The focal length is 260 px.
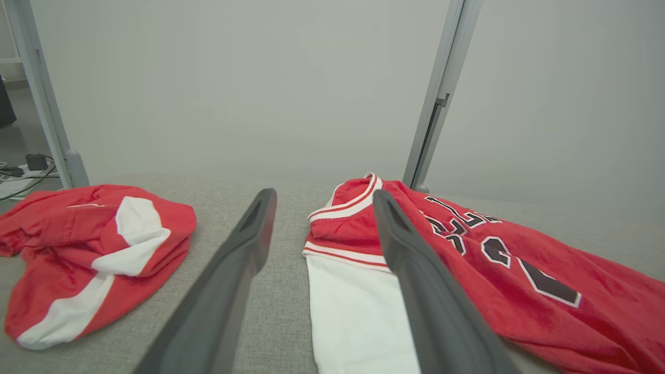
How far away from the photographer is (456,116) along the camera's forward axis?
65.7 cm

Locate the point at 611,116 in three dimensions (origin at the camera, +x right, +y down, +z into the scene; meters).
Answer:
(0.746, -0.176, 0.644)

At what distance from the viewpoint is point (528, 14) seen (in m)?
0.548

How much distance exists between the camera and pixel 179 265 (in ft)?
0.790

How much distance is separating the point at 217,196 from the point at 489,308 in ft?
1.125

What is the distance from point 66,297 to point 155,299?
5.9 cm

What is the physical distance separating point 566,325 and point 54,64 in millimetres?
1051

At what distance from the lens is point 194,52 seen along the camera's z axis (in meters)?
0.590

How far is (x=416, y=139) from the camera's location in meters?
0.691

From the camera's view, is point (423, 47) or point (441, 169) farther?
point (441, 169)

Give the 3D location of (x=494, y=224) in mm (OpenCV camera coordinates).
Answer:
(185, 49, 288)

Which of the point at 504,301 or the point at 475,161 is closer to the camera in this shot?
the point at 504,301

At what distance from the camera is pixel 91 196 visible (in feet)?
0.955

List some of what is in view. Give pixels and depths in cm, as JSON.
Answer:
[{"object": "crumpled garment", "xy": [93, 250], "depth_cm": 20.4}]

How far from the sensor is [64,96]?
634 mm

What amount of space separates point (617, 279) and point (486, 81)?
51.0 centimetres

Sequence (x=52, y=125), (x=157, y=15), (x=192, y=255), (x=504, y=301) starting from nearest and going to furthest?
(x=504, y=301) < (x=192, y=255) < (x=157, y=15) < (x=52, y=125)

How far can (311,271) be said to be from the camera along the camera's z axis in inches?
9.71
